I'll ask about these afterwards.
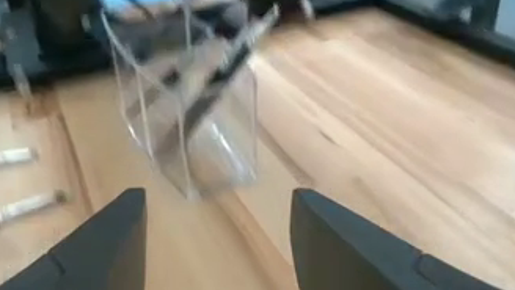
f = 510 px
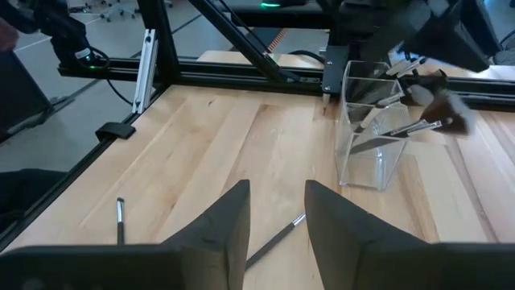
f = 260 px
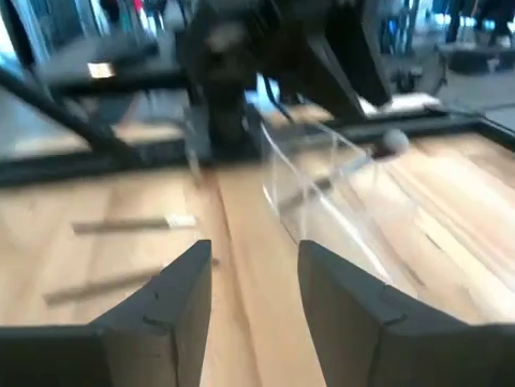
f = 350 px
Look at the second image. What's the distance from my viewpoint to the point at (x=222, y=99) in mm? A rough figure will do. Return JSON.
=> {"result_mm": 469}
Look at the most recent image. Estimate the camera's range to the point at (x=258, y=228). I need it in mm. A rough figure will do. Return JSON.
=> {"result_mm": 354}
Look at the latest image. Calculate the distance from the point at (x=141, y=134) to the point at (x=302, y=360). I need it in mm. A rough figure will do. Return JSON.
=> {"result_mm": 445}
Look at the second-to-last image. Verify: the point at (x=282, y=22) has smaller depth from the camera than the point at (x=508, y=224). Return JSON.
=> {"result": false}
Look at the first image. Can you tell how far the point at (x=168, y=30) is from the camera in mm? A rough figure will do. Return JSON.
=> {"result_mm": 407}
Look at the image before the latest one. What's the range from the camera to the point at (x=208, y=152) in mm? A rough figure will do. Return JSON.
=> {"result_mm": 363}
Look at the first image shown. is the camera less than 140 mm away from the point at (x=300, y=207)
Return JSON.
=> {"result": true}
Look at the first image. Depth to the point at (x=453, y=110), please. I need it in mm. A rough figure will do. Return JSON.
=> {"result_mm": 434}
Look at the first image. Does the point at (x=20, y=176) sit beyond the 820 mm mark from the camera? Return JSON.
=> {"result": false}
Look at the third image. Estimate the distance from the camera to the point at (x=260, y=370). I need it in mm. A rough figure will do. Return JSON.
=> {"result_mm": 229}
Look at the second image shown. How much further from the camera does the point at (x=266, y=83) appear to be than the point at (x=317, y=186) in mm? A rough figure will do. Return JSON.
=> {"result_mm": 377}
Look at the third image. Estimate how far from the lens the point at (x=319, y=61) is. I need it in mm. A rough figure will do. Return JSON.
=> {"result_mm": 211}
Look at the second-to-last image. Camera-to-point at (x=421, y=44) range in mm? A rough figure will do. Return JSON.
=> {"result_mm": 252}
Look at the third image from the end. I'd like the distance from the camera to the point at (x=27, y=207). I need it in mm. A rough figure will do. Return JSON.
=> {"result_mm": 329}
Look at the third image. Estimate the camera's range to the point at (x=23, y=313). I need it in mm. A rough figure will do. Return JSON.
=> {"result_mm": 265}
